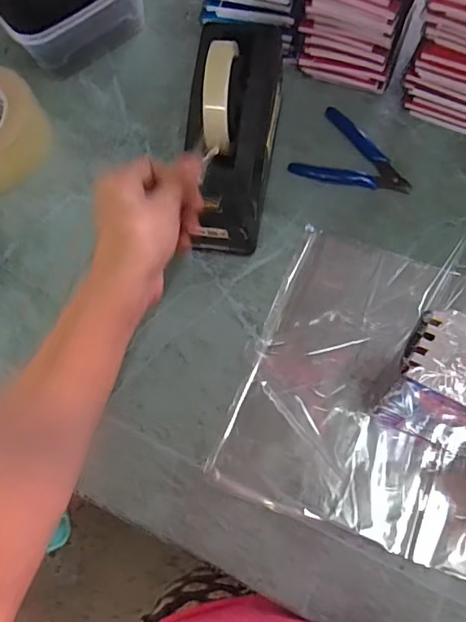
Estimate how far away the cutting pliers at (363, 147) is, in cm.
53.3
